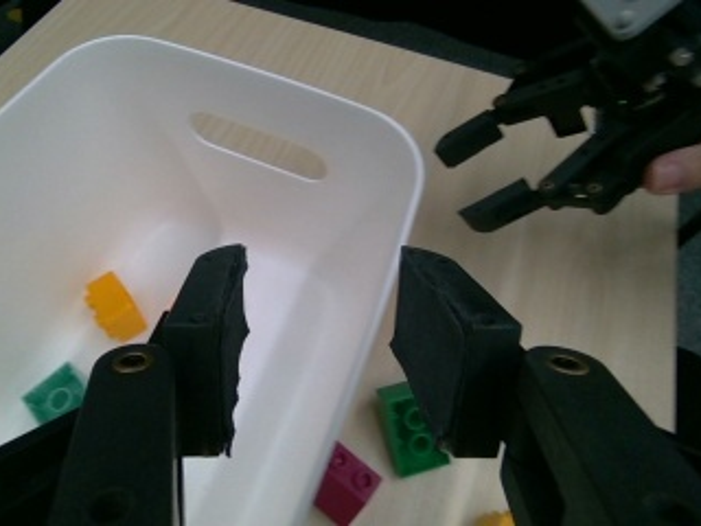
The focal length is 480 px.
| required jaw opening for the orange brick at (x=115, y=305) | 24 millimetres |
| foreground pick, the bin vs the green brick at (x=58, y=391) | the bin |
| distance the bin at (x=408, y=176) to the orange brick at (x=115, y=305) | 184 millimetres |
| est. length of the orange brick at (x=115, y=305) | 41 millimetres |
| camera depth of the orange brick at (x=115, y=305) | 283 millimetres |
